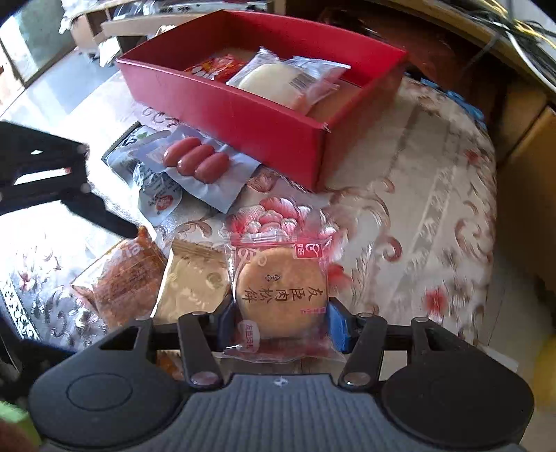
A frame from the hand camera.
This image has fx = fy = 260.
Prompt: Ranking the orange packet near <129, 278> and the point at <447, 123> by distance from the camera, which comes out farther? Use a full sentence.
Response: Of the orange packet near <129, 278> and the point at <447, 123>, the more distant from the viewpoint is the point at <447, 123>.

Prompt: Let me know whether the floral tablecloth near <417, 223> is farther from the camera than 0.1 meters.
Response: Yes

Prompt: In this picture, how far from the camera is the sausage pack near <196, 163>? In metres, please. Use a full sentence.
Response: The estimated depth of the sausage pack near <196, 163> from the camera is 0.186 meters.

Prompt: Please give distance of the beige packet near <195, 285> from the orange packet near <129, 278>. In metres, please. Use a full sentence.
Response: The vector from the beige packet near <195, 285> to the orange packet near <129, 278> has a length of 0.056 meters.

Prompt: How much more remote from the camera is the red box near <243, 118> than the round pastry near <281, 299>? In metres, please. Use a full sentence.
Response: Compared with the round pastry near <281, 299>, the red box near <243, 118> is farther from the lens by 0.040 meters.

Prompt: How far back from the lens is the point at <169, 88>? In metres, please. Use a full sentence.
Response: The photo places the point at <169, 88> at a depth of 0.196 meters.

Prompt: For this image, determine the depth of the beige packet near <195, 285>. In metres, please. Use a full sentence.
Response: The distance between the lens and the beige packet near <195, 285> is 0.143 meters.

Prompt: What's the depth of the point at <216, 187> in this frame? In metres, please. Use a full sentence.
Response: The camera is separated from the point at <216, 187> by 0.187 meters.

